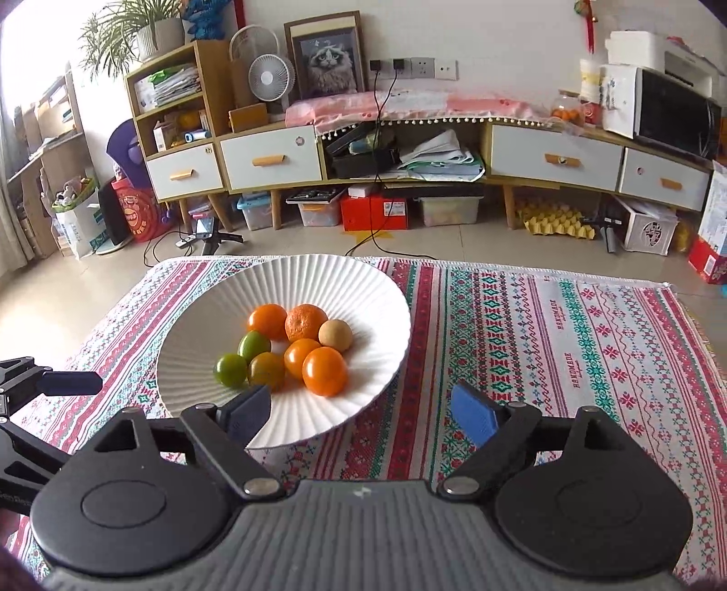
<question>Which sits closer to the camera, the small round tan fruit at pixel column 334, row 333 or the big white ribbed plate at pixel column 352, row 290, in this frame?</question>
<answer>the small round tan fruit</answer>
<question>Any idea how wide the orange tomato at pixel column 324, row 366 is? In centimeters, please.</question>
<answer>~2.9cm</answer>
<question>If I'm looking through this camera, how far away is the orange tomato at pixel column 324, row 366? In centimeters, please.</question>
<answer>~21.4cm</answer>
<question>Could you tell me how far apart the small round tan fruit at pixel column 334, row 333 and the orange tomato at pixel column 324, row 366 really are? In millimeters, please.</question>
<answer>~41mm</answer>
